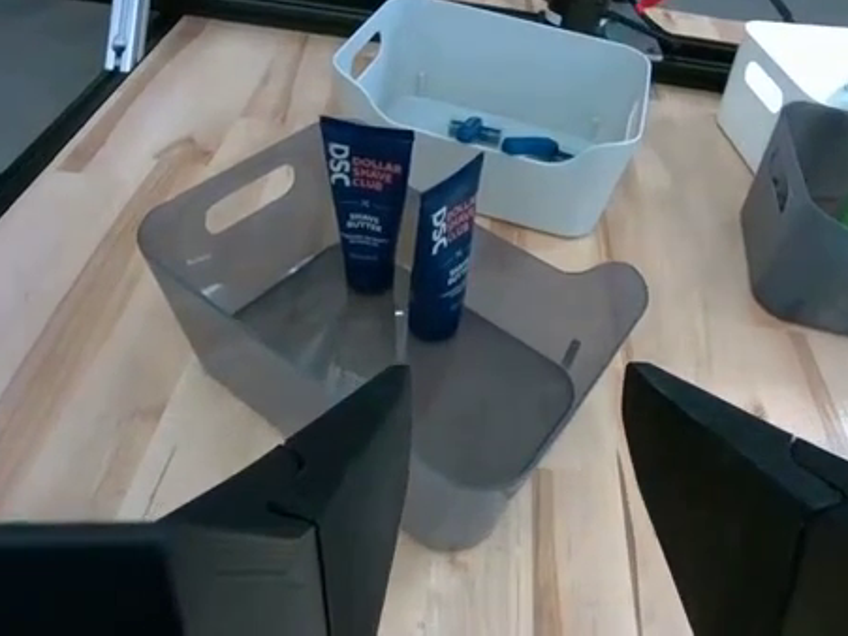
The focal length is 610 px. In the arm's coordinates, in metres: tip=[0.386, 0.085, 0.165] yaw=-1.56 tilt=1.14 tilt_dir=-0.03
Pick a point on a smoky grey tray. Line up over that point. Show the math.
Smoky grey tray: at (376, 343)
Going straight down, the gripper lands: below the image
Error right in the image: about -0.049 m
Error up in the image: about 0.150 m
Image right, in the arm's axes = (cos(yaw), sin(yaw)) = (cos(-1.56), sin(-1.56)) = (0.011, -1.000)
Image up, in the arm's axes = (-sin(yaw), cos(yaw)) = (1.000, 0.011)
Move = error right * image right + error up * image up = -0.049 * (0.011, -1.000) + 0.150 * (1.000, 0.011) = (0.149, 0.051) m
New position = tip + move = (0.386, 0.085) + (0.149, 0.051) = (0.535, 0.136) m
Length of the move = sqrt(0.149^2 + 0.051^2) = 0.157 m
Lined up already (within 0.02 m)? 0.157 >= 0.02, so no
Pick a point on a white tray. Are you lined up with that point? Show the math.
White tray: at (495, 98)
Going straight down, the gripper lands: below the image
Error right in the image: about 0.018 m
Error up in the image: about 0.385 m
Image right, in the arm's axes = (cos(yaw), sin(yaw)) = (cos(-1.56), sin(-1.56)) = (0.011, -1.000)
Image up, in the arm's axes = (-sin(yaw), cos(yaw)) = (1.000, 0.011)
Move = error right * image right + error up * image up = 0.018 * (0.011, -1.000) + 0.385 * (1.000, 0.011) = (0.385, -0.014) m
New position = tip + move = (0.386, 0.085) + (0.385, -0.014) = (0.771, 0.071) m
Length of the move = sqrt(0.385^2 + (-0.014)^2) = 0.385 m
Lined up (within 0.02 m)? 0.385 >= 0.02, so no
